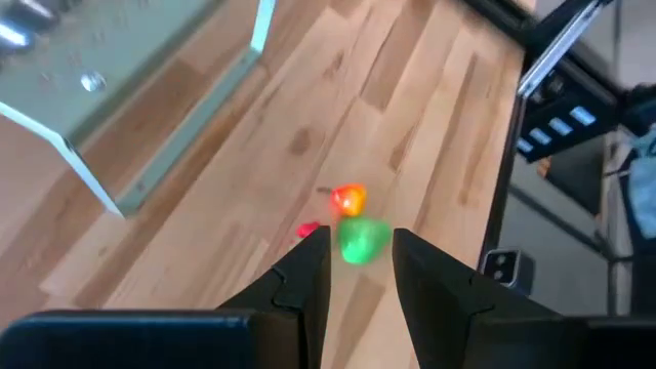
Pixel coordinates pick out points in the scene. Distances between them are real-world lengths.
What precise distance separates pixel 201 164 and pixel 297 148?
9.7cm

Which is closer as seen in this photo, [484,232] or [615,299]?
[484,232]

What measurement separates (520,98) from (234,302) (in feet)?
1.92

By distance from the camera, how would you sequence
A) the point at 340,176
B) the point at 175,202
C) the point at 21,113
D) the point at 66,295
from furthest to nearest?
the point at 340,176 > the point at 175,202 > the point at 66,295 > the point at 21,113

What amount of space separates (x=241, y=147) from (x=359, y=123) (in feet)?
0.46

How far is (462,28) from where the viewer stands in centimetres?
52.6

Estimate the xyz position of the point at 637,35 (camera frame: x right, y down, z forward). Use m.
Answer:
(2.421, -1.200, 2.599)

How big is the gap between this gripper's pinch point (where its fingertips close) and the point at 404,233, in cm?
1.7

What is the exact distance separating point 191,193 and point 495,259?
32.9cm

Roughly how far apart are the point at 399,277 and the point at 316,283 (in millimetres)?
33

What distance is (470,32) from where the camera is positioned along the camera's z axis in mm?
531

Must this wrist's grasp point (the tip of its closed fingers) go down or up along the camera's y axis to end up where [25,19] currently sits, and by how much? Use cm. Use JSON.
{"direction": "up", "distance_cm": 9.2}

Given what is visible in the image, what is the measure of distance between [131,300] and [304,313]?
25.0cm

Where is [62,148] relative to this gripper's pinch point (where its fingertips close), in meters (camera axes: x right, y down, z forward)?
(-0.130, -0.037, 0.037)

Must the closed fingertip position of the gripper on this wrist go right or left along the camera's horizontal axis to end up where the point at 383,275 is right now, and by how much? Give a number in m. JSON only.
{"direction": "right", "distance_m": 0.045}

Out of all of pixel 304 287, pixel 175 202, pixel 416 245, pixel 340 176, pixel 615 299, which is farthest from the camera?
pixel 615 299

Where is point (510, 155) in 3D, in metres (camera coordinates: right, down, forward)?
(0.258, -0.046, 0.471)

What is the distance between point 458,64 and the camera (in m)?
0.49

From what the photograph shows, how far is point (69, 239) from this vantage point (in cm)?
25.0

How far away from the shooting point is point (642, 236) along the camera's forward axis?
1.66 metres

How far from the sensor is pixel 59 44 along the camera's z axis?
146mm

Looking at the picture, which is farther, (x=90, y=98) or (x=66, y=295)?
(x=66, y=295)

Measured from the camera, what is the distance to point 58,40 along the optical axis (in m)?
0.15

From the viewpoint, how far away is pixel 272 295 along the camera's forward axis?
0.06 metres

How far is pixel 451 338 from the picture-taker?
0.07m

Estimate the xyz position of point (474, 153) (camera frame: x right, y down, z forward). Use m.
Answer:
(0.193, -0.046, 0.443)
